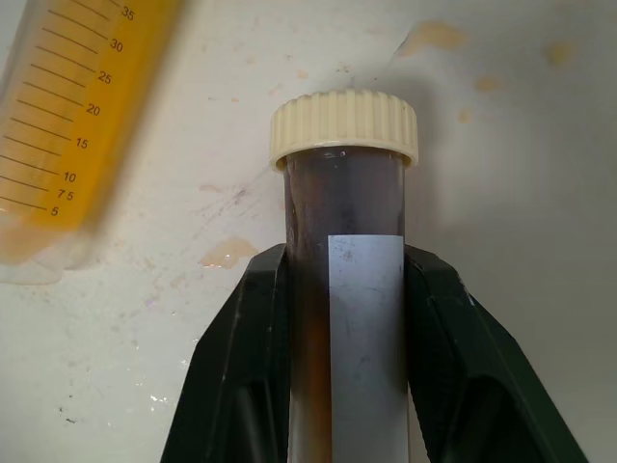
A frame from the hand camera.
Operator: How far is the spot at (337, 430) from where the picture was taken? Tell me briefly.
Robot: Looks like 7.4 centimeters.
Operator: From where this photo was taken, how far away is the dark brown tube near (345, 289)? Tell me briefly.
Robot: 7.5 centimeters from the camera.
